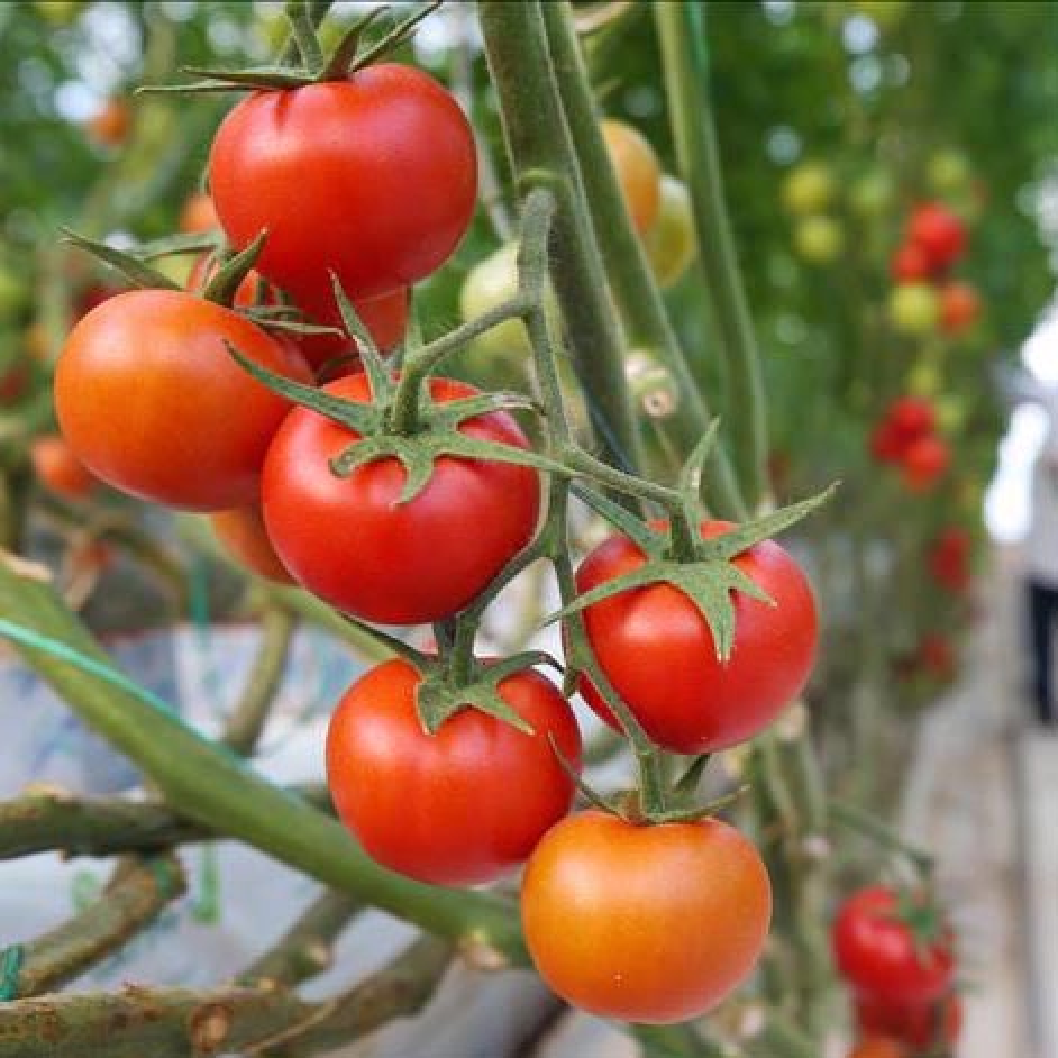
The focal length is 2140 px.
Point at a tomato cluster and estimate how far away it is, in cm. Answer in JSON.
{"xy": [910, 443], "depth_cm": 213.0}
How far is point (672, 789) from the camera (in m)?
0.58
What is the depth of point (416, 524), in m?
0.52
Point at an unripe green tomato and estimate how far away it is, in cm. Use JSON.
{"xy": [493, 295], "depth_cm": 75.4}
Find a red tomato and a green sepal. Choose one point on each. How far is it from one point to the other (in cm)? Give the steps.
Red tomato: at (389, 531), depth ≈ 52.2 cm
Green sepal: at (692, 585), depth ≈ 53.9 cm
Difference in the image plane ≈ 7.7 cm
Depth difference = 53.9 − 52.2 = 1.7 cm
Total distance = √(difference in the image plane² + depth difference²) = √(7.7² + 1.7²) = 7.9 cm
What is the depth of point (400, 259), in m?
0.56
